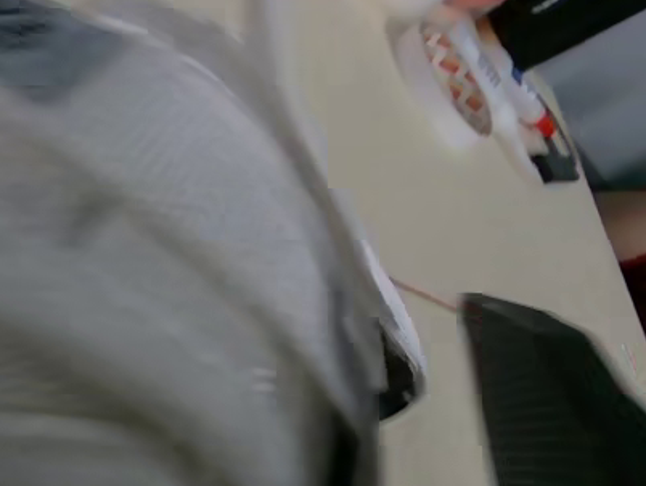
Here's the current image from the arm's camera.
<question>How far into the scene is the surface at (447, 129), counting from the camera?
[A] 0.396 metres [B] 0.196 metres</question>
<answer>A</answer>
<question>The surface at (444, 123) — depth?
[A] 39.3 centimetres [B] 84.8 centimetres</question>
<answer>A</answer>
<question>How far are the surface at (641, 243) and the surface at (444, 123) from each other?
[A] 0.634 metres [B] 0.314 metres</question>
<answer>A</answer>
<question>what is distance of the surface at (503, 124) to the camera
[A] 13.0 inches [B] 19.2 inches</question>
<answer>B</answer>
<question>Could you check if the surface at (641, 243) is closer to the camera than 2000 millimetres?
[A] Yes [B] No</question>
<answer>A</answer>
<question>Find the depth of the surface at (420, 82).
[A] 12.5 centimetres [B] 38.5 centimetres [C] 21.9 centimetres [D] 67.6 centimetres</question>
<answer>B</answer>
